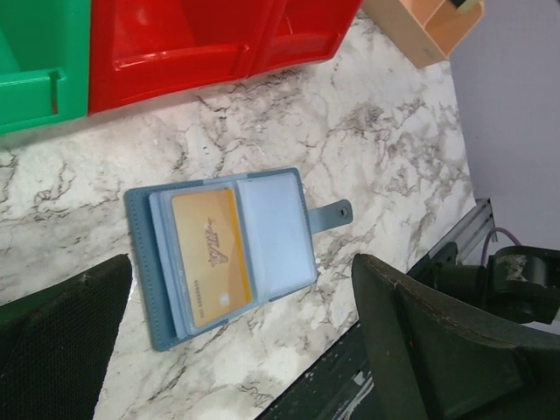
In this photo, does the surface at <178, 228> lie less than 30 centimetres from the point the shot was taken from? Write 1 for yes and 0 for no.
1
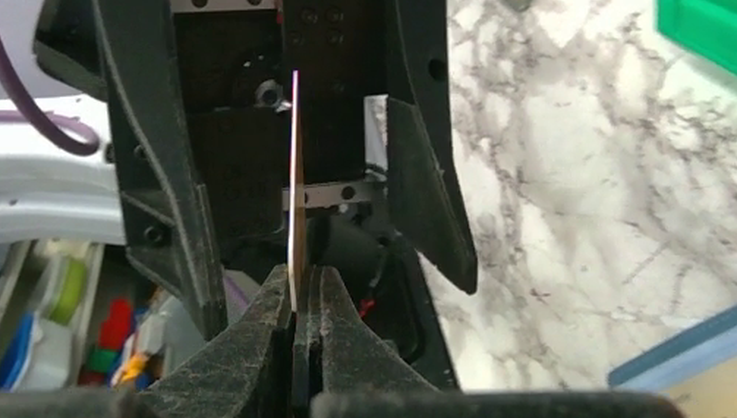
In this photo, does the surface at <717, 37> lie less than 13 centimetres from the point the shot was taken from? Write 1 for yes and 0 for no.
0
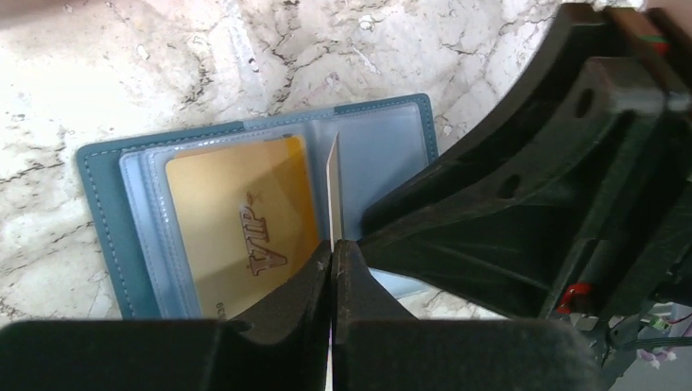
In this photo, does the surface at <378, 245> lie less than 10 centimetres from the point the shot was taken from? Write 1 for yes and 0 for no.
0
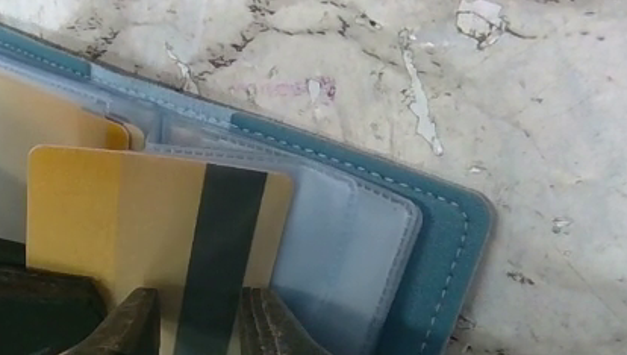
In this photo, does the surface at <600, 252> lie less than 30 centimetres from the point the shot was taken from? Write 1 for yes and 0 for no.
1
